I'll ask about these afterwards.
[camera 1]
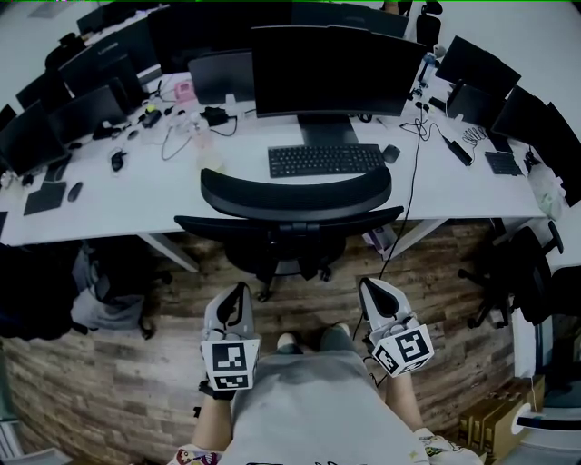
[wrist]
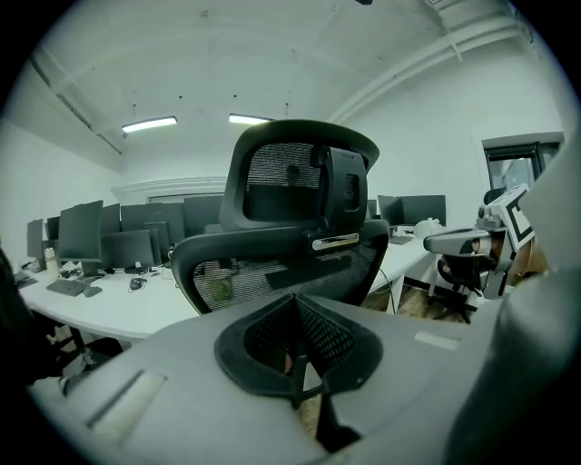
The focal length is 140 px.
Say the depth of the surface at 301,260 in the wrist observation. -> Close to 24.8 cm.
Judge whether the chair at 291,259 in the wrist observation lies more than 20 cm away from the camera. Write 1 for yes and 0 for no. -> 1
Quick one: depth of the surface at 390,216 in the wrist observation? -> Close to 117.8 cm.
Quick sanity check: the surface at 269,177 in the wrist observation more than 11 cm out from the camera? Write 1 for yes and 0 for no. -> 1
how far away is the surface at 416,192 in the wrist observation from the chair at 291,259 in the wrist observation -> approx 208.0 cm
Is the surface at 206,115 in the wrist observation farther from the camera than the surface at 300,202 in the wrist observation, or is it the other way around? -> The surface at 206,115 in the wrist observation is the farther one.
